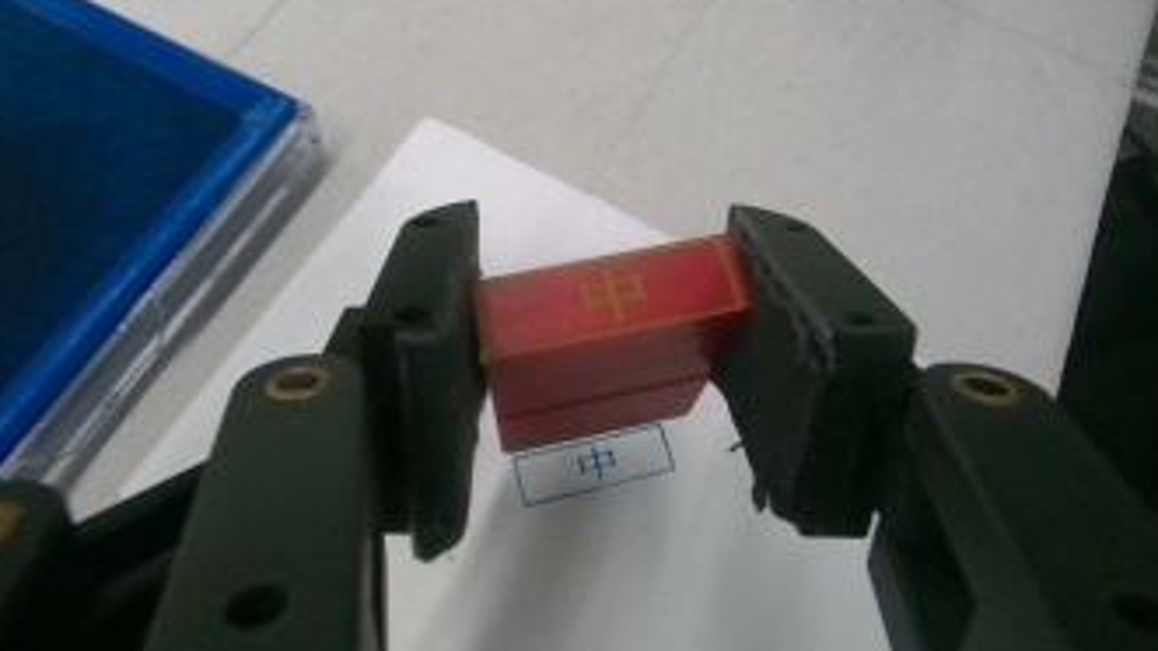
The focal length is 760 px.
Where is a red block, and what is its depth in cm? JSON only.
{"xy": [606, 330], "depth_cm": 9.7}
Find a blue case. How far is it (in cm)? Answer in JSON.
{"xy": [36, 141], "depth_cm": 15.0}
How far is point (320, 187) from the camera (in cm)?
16.7
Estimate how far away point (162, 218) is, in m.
0.14
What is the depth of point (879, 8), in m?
0.20
